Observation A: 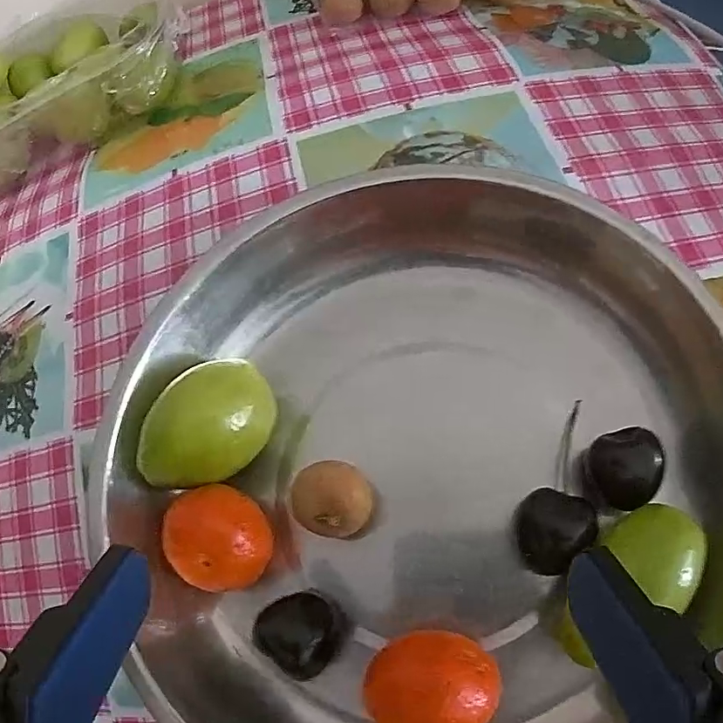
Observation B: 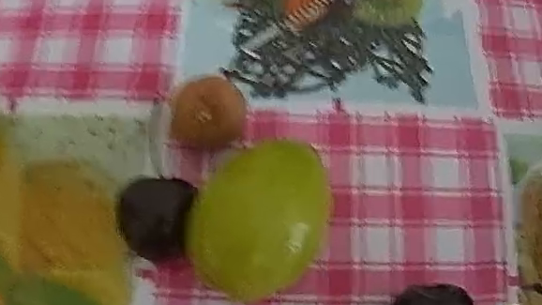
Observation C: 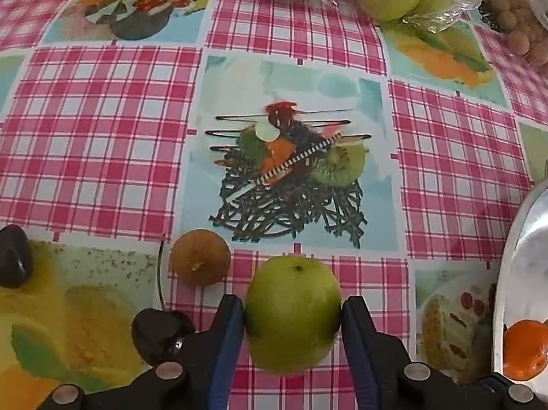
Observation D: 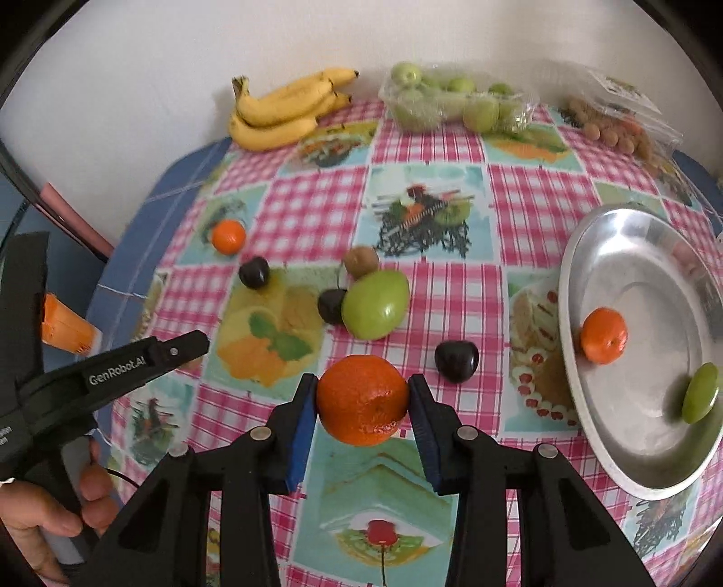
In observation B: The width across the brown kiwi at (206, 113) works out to 0.027 meters.
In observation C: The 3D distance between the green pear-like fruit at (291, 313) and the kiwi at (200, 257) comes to 0.053 meters.
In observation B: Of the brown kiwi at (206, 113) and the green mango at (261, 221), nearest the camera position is the green mango.
